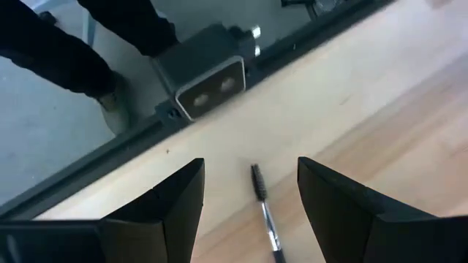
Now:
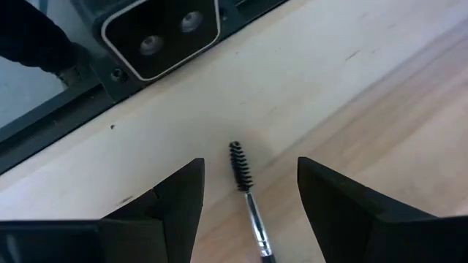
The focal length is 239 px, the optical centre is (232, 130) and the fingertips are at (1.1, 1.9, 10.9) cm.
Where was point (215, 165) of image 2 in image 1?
[240, 183]
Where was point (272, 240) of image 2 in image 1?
[281, 238]
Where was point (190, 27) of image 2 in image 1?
[226, 87]
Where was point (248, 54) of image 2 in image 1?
[266, 99]
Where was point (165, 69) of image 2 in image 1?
[207, 111]
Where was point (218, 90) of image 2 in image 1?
[243, 125]
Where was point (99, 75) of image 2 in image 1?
[160, 114]
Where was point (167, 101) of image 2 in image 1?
[207, 133]
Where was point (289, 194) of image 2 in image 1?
[296, 205]
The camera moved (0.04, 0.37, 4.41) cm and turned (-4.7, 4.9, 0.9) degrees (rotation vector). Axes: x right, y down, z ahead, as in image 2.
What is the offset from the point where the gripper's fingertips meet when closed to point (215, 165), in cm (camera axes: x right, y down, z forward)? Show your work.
Same point in image 1: (240, 183)
Lens distortion: small
With the camera's turn undone = (240, 183) rotated by (4.7, -4.9, -0.9) degrees = (220, 163)
Shift in x = 220 - 215 = 5 px, too small to triangulate
Estimated depth: about 11.8 cm
Right of the camera = (x - centre x) * depth / focal length = (215 - 232) * 11.8 / 239 = -0.8 cm
Down from the camera = (y - centre y) * depth / focal length = (165 - 130) * 11.8 / 239 = 1.7 cm
Offset = (right, down, depth) - fingertips = (-0.8, 1.7, 11.8) - (1.1, 1.9, 10.9) = (-1.9, -0.2, 0.9) cm
Is that point where the fingertips would close? maybe
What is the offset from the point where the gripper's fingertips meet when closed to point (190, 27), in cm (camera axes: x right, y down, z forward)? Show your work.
Same point in image 1: (226, 87)
Lens distortion: small
With the camera's turn undone = (226, 87) rotated by (4.7, -4.9, -0.9) degrees = (204, 66)
Shift in y = 66 - 27 = 39 px
Pixels from centre = 66 - 130 = -64 px
Depth = (focal length * move down - pixels from centre * move ahead) / shift = (239 * 0.37 - (-64) * 4.41) / 39 = (88.43 - (-282.24)) / 39 = 370.67 / 39 = 9.5 cm
Right of the camera = (x - centre x) * depth / focal length = (190 - 232) * 9.5 / 239 = -1.7 cm
Down from the camera = (y - centre y) * depth / focal length = (27 - 130) * 9.5 / 239 = -4.1 cm
Offset = (right, down, depth) - fingertips = (-1.7, -4.1, 9.5) - (1.1, 1.9, 10.9) = (-2.8, -6.0, -1.4) cm
Is that point where the fingertips would close? no
